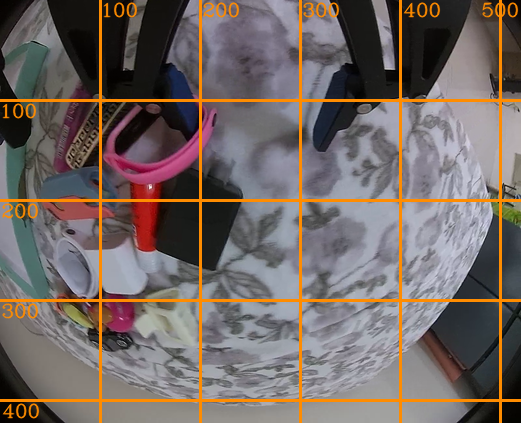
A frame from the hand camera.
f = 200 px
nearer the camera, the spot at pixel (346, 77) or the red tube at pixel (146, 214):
the spot at pixel (346, 77)
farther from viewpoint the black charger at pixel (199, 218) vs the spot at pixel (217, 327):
the spot at pixel (217, 327)
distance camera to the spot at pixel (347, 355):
24.6 centimetres
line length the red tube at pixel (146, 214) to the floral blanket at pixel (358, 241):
16.8 centimetres
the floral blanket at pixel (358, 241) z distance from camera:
16.2 centimetres
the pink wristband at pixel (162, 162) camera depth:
8.8 centimetres
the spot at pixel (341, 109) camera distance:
7.6 centimetres
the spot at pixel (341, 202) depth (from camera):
14.7 centimetres
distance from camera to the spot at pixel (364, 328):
22.0 centimetres
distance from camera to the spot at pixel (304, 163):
13.3 centimetres
